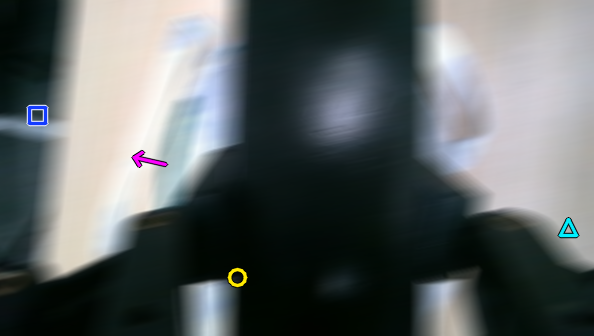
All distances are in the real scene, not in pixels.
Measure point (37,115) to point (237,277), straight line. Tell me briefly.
That's roughly 65.1 inches.
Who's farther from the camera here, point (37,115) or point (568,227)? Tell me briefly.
Point (37,115) is the farther one.
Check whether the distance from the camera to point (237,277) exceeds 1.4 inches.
yes
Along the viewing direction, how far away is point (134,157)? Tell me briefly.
Looks like 13.2 inches.
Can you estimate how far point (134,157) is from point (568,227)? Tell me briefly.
approx 15.8 inches
